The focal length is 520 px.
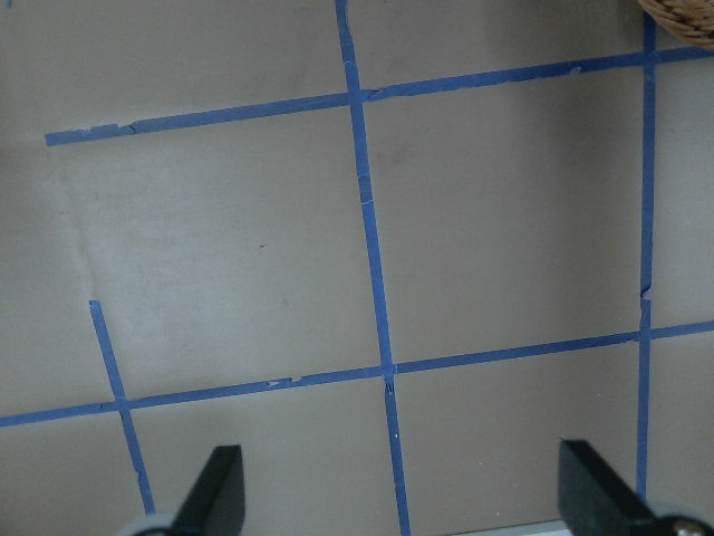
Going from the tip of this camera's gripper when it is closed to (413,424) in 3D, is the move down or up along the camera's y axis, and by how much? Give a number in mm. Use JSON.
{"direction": "down", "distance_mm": 90}

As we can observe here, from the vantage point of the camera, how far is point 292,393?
0.476m

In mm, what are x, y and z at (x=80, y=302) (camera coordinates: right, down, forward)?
(-240, 29, 448)

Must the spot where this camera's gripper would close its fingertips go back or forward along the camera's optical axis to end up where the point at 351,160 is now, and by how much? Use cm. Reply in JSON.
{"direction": "forward", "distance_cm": 26.2}

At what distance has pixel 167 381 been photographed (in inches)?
18.48

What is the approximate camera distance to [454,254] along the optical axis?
44.6 centimetres

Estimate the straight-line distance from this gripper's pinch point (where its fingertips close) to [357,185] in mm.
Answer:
296

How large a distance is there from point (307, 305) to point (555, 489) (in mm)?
309

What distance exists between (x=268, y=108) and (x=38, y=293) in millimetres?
254

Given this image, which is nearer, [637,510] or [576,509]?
[637,510]

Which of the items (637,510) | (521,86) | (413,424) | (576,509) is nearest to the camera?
(637,510)

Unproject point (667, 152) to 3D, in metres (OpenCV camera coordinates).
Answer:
(0.255, -0.096, 0.428)

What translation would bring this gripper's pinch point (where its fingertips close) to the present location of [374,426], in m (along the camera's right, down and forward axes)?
(0.002, 0.091, 0.328)

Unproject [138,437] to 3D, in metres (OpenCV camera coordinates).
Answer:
(-0.206, 0.158, 0.484)

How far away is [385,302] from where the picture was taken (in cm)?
45.5

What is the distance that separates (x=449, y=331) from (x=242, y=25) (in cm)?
30.2

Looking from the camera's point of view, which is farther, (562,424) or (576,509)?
(562,424)

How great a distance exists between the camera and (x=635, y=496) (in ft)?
0.375

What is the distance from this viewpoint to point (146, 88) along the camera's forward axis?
15.85 inches

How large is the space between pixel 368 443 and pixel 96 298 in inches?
10.94

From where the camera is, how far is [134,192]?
424 millimetres

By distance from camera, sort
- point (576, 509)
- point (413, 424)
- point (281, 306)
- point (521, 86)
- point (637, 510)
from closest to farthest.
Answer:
point (637, 510), point (576, 509), point (521, 86), point (281, 306), point (413, 424)

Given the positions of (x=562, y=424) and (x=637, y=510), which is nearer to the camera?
(x=637, y=510)

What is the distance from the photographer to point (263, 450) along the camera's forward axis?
0.491m

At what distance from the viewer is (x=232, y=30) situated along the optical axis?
394 millimetres

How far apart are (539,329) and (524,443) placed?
0.385ft

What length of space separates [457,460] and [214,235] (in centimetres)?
31.1
